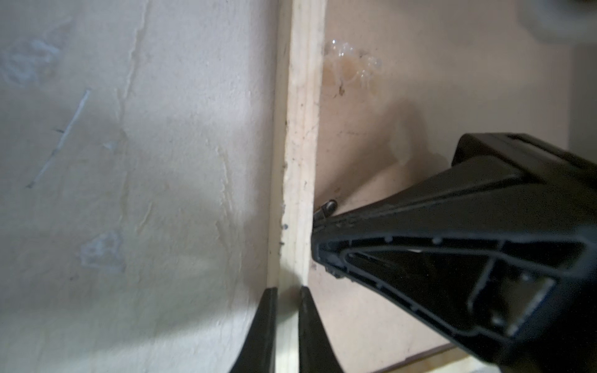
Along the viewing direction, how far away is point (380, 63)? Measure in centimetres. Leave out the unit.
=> 10.8
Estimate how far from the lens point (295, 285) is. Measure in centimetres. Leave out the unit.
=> 8.8
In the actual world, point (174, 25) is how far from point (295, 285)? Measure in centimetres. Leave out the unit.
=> 10.8
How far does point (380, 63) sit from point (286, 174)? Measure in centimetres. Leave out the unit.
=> 7.6
